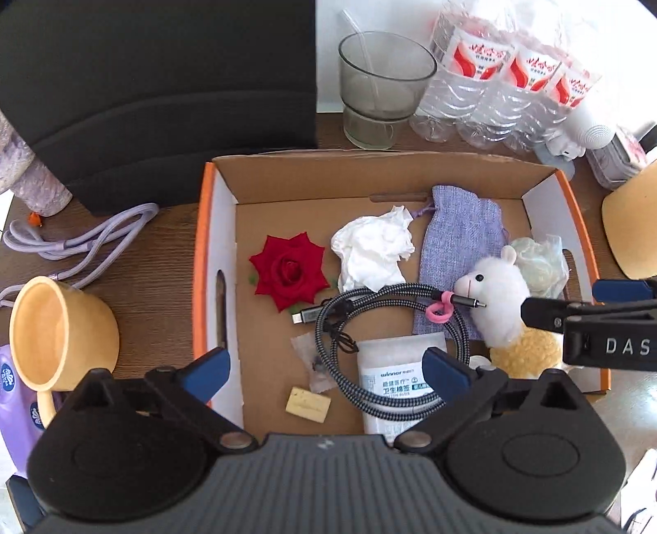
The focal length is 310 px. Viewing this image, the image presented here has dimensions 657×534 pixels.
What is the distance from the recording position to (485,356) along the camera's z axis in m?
0.24

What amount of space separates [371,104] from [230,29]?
0.15m

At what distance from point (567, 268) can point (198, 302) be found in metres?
0.30

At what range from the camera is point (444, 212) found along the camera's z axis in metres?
0.26

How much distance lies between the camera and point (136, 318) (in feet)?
0.79

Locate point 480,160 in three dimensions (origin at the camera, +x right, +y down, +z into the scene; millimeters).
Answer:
(132, -98, 227)

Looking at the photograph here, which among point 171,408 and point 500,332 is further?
point 500,332

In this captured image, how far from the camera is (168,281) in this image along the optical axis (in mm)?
253

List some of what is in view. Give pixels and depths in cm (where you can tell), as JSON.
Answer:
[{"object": "crumpled plastic bag", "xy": [540, 263], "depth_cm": 20.9}, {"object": "purple cloth pouch", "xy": [462, 242], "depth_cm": 25.2}, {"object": "glass", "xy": [382, 90]}, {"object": "plush alpaca", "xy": [499, 306], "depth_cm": 20.1}, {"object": "black case", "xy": [156, 90], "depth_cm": 15.0}, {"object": "cotton-swab packet", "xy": [390, 370], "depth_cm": 19.8}]

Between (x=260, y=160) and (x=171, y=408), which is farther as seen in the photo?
(x=260, y=160)

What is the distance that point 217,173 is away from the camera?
0.21 meters

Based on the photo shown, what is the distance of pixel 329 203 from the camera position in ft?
0.91

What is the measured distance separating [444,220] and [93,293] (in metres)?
0.35

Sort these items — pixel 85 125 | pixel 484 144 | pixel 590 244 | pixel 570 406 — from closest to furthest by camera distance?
pixel 570 406 < pixel 85 125 < pixel 590 244 < pixel 484 144

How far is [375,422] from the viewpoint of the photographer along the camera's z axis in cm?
19.2

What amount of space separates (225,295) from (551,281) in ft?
0.88

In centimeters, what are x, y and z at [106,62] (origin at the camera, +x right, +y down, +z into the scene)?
(-13.4, -13.0, 11.5)

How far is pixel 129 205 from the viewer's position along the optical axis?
0.857 feet
